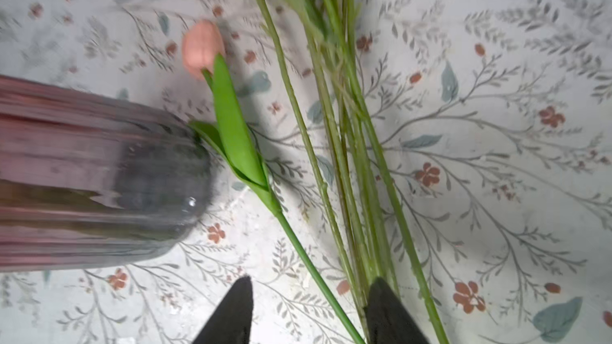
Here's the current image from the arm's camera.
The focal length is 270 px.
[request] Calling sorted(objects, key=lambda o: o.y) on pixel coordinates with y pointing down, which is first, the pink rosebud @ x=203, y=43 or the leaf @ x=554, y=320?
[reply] the pink rosebud
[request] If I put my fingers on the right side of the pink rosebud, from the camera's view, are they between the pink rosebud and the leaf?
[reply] yes
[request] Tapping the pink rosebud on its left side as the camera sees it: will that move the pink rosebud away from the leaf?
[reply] no
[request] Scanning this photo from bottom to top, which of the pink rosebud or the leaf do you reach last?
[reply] the pink rosebud
